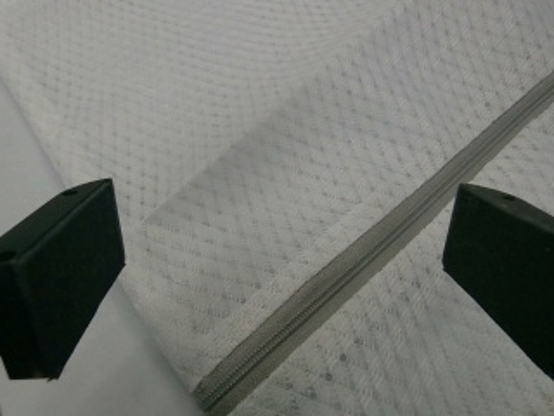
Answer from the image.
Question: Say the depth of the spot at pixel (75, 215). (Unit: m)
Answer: Around 0.075 m.

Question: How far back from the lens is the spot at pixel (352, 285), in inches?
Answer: Looks like 5.4 in.

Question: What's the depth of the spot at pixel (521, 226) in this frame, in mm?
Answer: 78 mm.

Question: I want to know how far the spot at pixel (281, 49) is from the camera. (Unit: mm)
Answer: Roughly 190 mm.

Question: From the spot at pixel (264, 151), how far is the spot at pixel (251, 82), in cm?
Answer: My estimate is 4.2 cm.

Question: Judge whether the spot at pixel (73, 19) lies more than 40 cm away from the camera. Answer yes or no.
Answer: No

